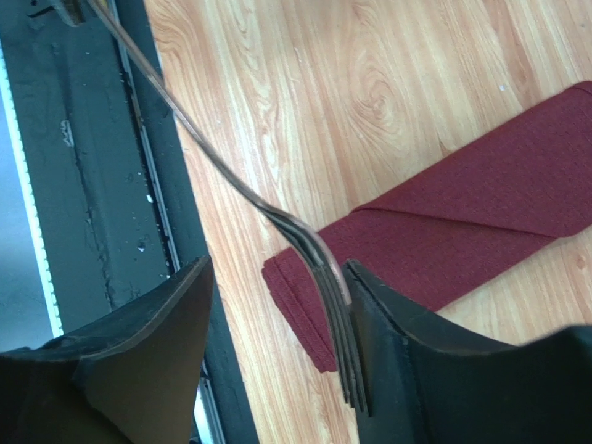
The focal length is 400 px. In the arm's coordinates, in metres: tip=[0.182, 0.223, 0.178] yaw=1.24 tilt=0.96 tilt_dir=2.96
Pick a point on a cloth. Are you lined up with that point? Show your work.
Cloth: pixel (560, 168)
Where the gripper would land if lowered straight down: (318, 254)
Gap right in the picture ≈ 0.160 m
Gap up in the picture ≈ 0.056 m
Picture right, in the arm's axes = (cos(yaw), sin(yaw)) = (cos(1.24), sin(1.24)) = (0.325, 0.946)
Picture up, in the arm's axes = (-sin(yaw), cos(yaw)) = (-0.946, 0.325)
Move = gap right × picture right + gap up × picture up = 0.160 × (0.325, 0.946) + 0.056 × (-0.946, 0.325) = (-0.001, 0.170) m
Target = tip + move = (0.182, 0.223) + (-0.001, 0.170) = (0.181, 0.393) m
Distance to move = √((-0.001)² + 0.170²) = 0.170 m
Lined up (within 0.02 m)? 0.170 ≥ 0.02, so no
